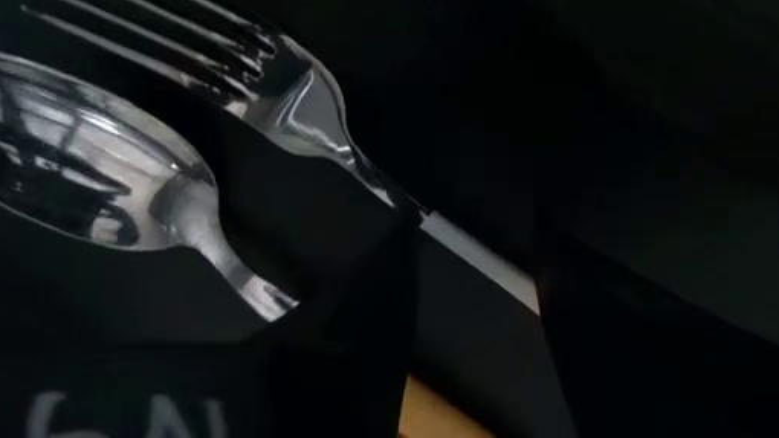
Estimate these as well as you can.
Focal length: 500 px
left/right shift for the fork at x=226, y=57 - Left: 5.0 centimeters
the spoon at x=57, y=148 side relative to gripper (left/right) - Left
